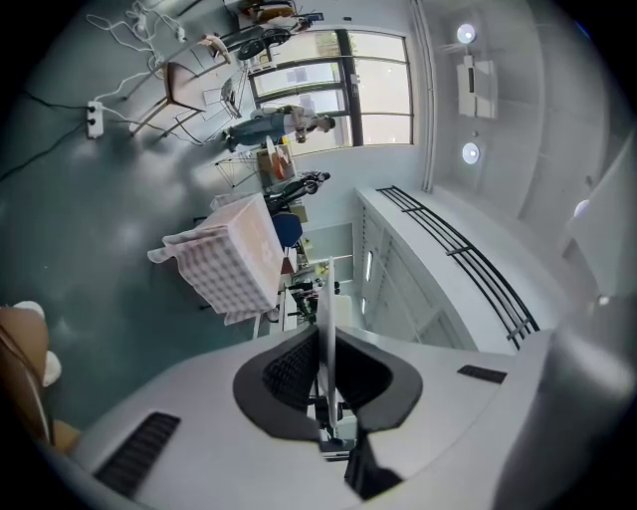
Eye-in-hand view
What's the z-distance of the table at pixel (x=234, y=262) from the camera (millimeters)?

From the viewpoint of this photo, the table at pixel (x=234, y=262) is 660 millimeters away.

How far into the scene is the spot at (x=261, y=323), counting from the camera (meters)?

The spot at (x=261, y=323) appears at a camera distance of 1.909 meters.

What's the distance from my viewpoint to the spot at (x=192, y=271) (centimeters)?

From the lens, the spot at (x=192, y=271) is about 66.6 centimeters away.

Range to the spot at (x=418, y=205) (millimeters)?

The spot at (x=418, y=205) lies at roughly 3243 millimeters from the camera.

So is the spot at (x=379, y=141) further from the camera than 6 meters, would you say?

No.

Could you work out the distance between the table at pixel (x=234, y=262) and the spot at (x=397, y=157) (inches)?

The distance of the table at pixel (x=234, y=262) from the spot at (x=397, y=157) is about 194.3 inches.

